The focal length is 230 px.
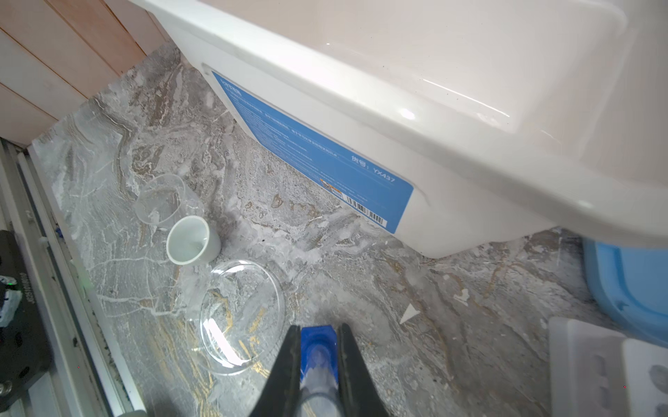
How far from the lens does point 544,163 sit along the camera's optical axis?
0.06 meters

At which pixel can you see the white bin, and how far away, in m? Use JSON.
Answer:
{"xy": [397, 119], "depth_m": 0.075}

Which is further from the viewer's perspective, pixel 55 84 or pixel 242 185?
pixel 55 84

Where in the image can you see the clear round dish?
(242, 313)

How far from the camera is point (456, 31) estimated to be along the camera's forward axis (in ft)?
0.78

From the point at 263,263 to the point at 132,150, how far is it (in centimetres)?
26.0

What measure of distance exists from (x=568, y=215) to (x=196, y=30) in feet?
0.53

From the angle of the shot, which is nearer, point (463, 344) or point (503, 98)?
point (463, 344)

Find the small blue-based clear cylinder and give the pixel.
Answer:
(317, 348)

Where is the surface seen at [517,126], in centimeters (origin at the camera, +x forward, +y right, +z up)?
(24.9, 21.4, 7.8)

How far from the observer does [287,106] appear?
0.464 feet

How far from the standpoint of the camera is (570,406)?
159 mm

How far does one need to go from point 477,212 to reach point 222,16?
5.86 inches

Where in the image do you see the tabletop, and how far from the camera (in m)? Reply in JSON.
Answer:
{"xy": [361, 288], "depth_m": 0.219}

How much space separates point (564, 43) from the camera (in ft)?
0.63

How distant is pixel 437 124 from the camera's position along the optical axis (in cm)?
7.2

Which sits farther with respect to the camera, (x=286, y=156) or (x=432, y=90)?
(x=432, y=90)

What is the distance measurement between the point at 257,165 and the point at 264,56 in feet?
0.66

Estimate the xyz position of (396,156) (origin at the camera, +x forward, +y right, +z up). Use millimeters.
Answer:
(108, 36, 21)

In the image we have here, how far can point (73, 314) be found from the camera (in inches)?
10.31

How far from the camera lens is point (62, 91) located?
1.389 feet
